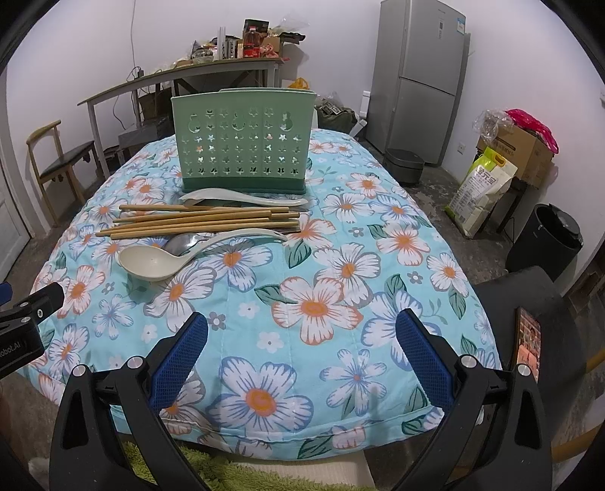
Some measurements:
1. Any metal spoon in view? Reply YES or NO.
YES
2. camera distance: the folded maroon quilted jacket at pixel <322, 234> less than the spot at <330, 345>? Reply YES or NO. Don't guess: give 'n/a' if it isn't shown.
n/a
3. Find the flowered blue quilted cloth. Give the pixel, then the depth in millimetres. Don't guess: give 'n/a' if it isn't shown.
<325, 264>, 220 mm
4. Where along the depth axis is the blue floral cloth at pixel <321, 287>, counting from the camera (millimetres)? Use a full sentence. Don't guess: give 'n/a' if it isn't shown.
Looking through the camera, the blue floral cloth at pixel <321, 287> is about 201 mm away.
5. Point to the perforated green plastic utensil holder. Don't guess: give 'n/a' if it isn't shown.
<242, 144>
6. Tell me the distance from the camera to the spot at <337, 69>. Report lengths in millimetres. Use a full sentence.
The image puts the spot at <337, 69> at a depth of 1715 mm.
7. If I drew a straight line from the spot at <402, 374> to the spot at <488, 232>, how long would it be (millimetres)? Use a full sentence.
The spot at <488, 232> lies at a distance from the spot at <402, 374> of about 1574 mm.
